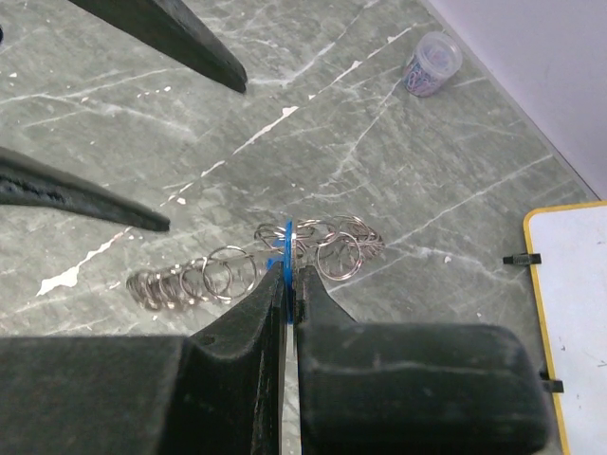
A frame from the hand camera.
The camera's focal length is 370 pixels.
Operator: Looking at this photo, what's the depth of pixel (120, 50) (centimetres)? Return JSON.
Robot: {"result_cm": 40.4}
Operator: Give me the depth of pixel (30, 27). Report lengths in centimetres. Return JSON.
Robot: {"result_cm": 38.4}
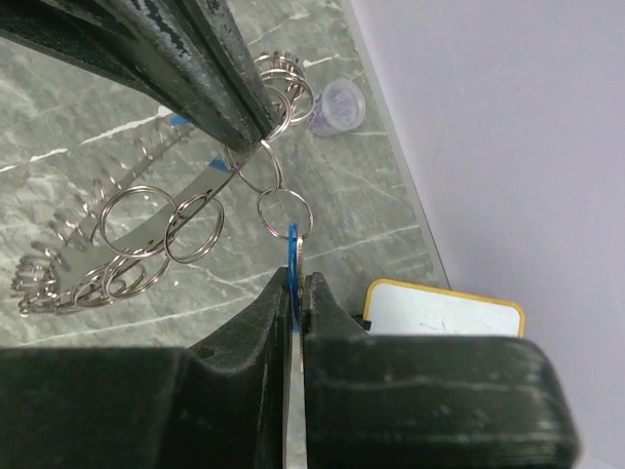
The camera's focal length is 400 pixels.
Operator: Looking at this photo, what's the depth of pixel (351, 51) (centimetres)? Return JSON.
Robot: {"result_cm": 54.8}
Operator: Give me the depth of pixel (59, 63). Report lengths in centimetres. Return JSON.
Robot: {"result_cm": 36.4}
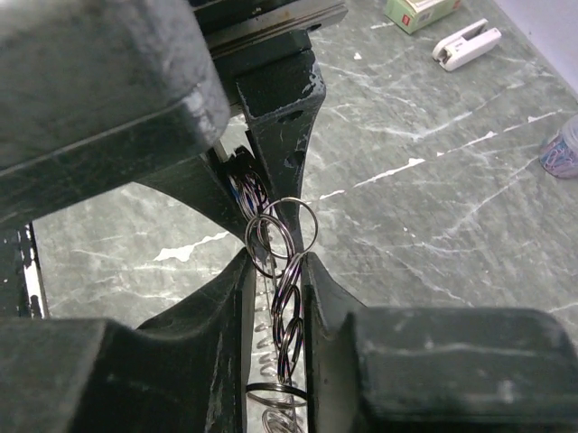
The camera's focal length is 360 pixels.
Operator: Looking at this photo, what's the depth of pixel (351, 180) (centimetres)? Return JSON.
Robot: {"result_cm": 41.2}
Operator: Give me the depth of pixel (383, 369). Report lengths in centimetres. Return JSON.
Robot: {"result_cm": 3.7}
